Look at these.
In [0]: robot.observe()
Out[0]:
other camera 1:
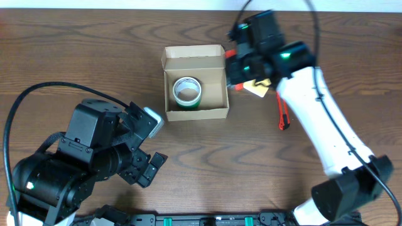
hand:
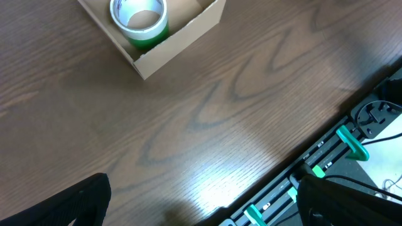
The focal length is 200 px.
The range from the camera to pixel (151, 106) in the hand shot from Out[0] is thirty-eight centimetres.
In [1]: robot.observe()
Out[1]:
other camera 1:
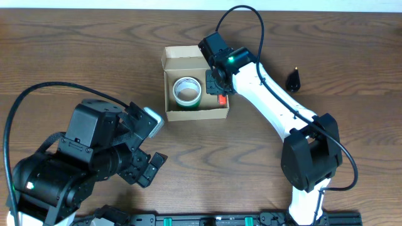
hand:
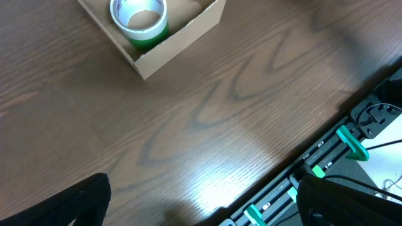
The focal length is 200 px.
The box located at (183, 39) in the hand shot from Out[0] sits thirty-five centimetres from the camera.
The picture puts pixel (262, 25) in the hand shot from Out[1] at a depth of forty-two centimetres.
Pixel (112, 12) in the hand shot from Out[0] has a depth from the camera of thirty-one centimetres.
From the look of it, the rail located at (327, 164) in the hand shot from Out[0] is thirty-eight centimetres from the camera.
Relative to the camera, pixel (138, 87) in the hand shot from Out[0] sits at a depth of thirty-nine centimetres.
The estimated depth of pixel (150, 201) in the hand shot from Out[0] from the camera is thirty-seven centimetres.
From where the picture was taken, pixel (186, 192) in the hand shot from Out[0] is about thirty-seven centimetres away.
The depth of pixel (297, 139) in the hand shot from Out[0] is forty centimetres.
